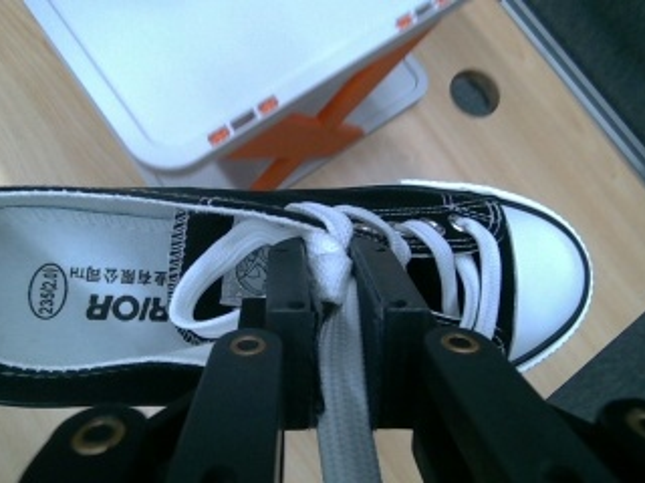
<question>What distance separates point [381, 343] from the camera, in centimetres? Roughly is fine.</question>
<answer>8 centimetres</answer>
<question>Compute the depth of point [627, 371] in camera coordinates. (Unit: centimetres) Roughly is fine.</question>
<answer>112 centimetres</answer>
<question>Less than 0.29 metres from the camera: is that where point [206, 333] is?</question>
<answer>yes</answer>
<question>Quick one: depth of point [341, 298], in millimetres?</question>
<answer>95 millimetres</answer>
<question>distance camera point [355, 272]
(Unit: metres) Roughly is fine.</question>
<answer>0.10 metres</answer>
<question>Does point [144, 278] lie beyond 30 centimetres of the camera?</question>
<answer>no</answer>
